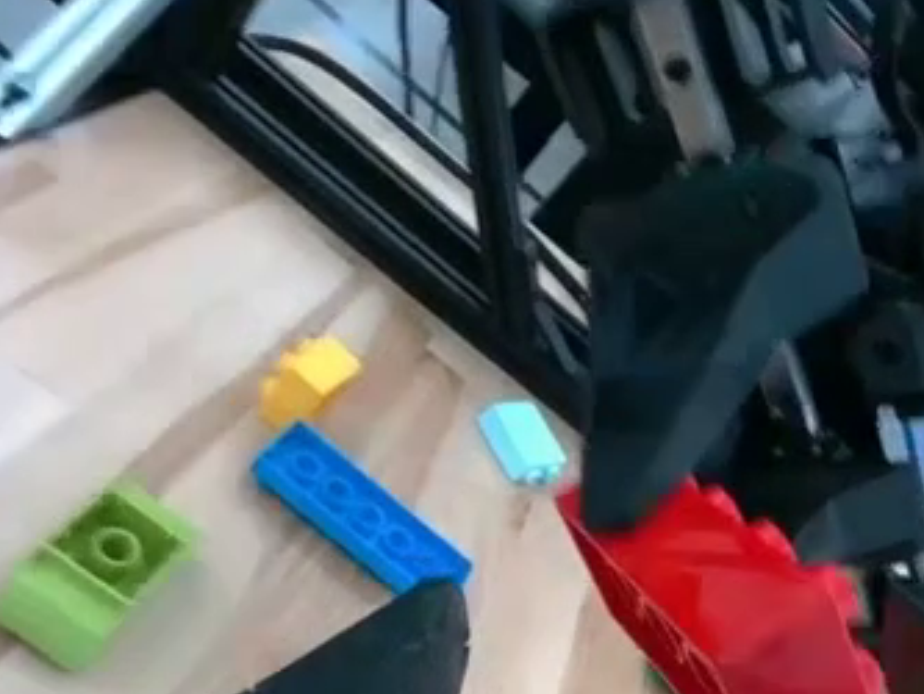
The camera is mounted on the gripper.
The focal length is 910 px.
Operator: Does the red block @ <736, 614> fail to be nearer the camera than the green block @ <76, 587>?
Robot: no
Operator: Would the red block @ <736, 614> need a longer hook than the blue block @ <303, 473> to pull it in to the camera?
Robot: no
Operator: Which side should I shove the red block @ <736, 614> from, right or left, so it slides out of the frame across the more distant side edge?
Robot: right
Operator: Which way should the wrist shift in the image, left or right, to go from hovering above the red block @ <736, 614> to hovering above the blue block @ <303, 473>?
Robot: left
